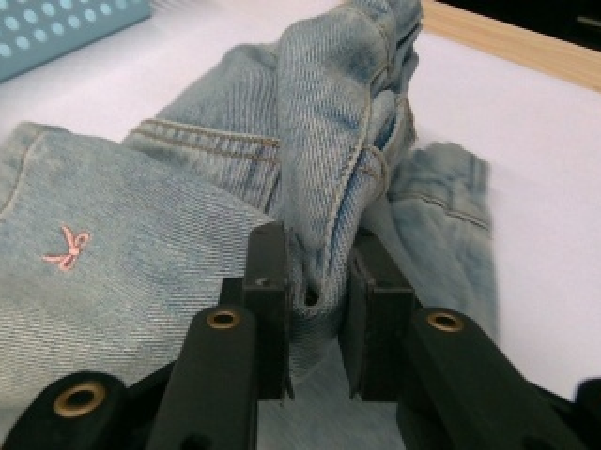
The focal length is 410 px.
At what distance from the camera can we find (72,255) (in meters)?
0.130

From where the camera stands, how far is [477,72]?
305 mm

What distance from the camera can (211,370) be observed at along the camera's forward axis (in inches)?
2.23

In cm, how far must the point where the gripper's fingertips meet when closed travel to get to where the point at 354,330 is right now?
3.5

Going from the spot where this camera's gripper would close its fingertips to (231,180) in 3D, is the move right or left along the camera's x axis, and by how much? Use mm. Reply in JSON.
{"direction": "left", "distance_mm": 25}

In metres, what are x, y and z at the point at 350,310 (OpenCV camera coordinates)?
(0.010, 0.018, 0.085)

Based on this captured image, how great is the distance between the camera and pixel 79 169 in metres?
0.153

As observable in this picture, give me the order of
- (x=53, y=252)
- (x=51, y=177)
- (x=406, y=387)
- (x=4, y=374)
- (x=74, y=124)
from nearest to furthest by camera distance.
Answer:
(x=406, y=387)
(x=4, y=374)
(x=53, y=252)
(x=51, y=177)
(x=74, y=124)

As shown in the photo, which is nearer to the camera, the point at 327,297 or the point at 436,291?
the point at 327,297

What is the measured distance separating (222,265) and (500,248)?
0.151 meters

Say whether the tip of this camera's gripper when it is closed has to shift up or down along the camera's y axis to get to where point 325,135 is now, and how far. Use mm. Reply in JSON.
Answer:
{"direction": "up", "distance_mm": 31}

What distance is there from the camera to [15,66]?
0.312 metres

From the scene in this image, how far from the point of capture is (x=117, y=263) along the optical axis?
123 millimetres

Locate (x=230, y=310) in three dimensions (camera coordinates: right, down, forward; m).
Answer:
(-0.012, 0.015, 0.071)

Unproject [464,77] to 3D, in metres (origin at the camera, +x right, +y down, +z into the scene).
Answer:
(0.117, -0.106, 0.301)

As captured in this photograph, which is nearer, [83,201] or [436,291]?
[83,201]

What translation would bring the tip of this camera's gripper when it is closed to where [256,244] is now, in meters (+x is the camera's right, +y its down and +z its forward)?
(-0.010, -0.002, -0.022)

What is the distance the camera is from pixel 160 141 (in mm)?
160

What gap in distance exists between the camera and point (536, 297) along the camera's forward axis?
191 millimetres

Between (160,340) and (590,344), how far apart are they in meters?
0.174

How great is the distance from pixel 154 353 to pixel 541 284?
0.176m

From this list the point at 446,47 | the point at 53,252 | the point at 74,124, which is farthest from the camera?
the point at 446,47

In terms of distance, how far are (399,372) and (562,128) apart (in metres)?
0.252

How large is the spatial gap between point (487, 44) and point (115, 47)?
0.326 meters

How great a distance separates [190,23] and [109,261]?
1.029ft

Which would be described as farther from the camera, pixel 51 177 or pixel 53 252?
pixel 51 177

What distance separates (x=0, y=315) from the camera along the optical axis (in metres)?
0.107
